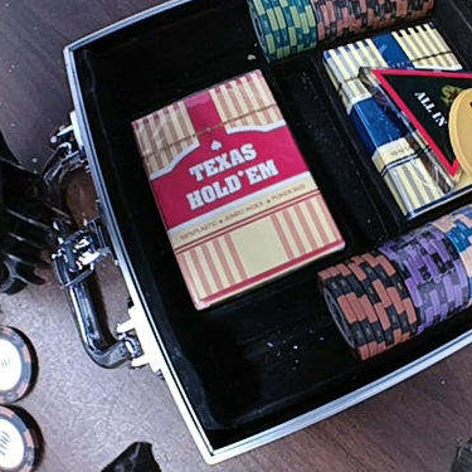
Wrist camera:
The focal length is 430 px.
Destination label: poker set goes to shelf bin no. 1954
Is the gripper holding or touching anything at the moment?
It doesn't appear to be holding anything, though dark parts at the edge of the view are close to the case.
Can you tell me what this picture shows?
An open silver-edged case with a black lining holds packs of playing cards and rows of colorful poker chips, with a couple more chips lying on the wooden surface beside it.
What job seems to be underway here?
Packing or unpacking a poker set
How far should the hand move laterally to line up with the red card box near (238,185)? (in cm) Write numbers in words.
Left three centimetres
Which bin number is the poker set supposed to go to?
The poker set should go to bin number 1954.
